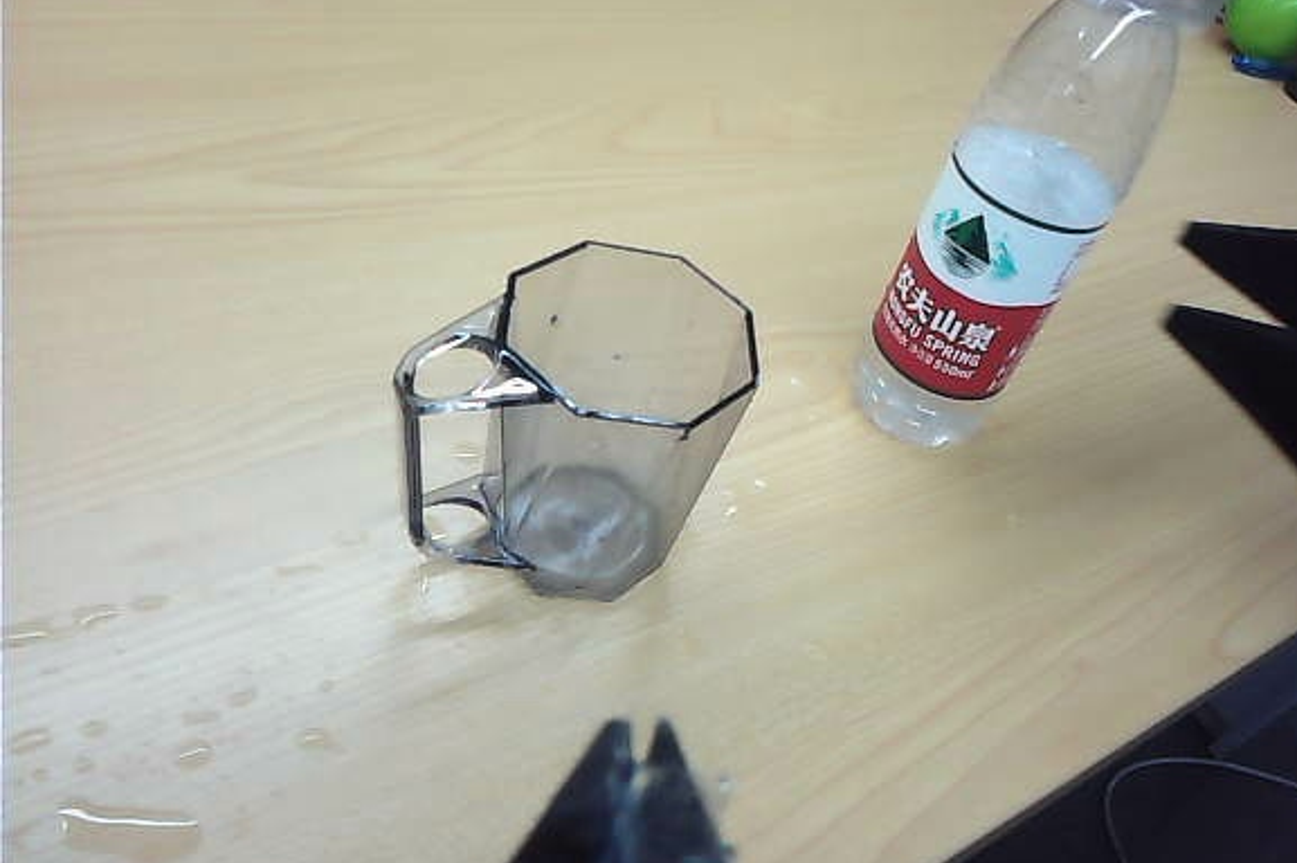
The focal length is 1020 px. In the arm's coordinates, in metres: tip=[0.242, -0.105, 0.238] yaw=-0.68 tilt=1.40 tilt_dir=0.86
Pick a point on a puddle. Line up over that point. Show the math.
Puddle: pixel (124, 830)
Going straight down, the gripper lands: below the picture
Offset right in the picture ~ -0.115 m
Offset up in the picture ~ 0.079 m
Picture right, in the arm's axes = (cos(yaw), sin(yaw)) = (cos(-0.68), sin(-0.68)) = (0.778, -0.629)
Picture up, in the arm's axes = (-sin(yaw), cos(yaw)) = (0.629, 0.778)
Move = offset right * picture right + offset up * picture up = -0.115 * (0.778, -0.629) + 0.079 * (0.629, 0.778) = (-0.040, 0.134) m
New position = tip + move = (0.242, -0.105) + (-0.040, 0.134) = (0.202, 0.029) m
Length of the move = sqrt((-0.040)**2 + 0.134**2) = 0.140 m
Lined up before the move (within 0.02 m)? 0.140 >= 0.02, so no
